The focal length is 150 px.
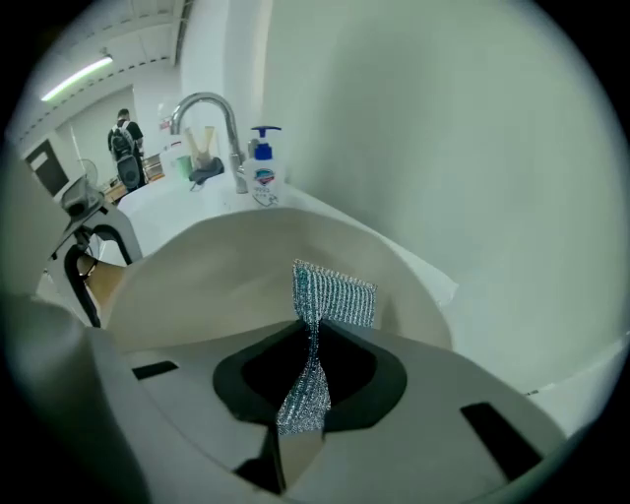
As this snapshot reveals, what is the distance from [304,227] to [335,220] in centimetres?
4.1

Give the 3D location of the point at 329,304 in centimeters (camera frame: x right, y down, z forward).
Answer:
(1.2, 4.4, 11.4)

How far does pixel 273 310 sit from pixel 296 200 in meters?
0.213

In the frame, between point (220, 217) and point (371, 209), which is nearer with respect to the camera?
point (220, 217)

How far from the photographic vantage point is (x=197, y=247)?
6.12 inches

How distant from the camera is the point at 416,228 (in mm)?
283

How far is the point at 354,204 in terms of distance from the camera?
36.9 cm

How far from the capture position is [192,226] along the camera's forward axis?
150 mm

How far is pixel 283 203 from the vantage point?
11.36 inches

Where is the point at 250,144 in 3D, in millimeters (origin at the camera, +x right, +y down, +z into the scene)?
(-132, -219, 259)

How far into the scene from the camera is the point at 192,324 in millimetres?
142

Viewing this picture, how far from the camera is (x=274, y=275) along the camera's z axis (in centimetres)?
20.1

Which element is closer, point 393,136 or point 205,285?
point 205,285

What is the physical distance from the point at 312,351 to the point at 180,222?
625 mm

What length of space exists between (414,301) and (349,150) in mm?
338

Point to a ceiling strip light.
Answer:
(77, 78)

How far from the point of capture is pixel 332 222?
0.186 meters
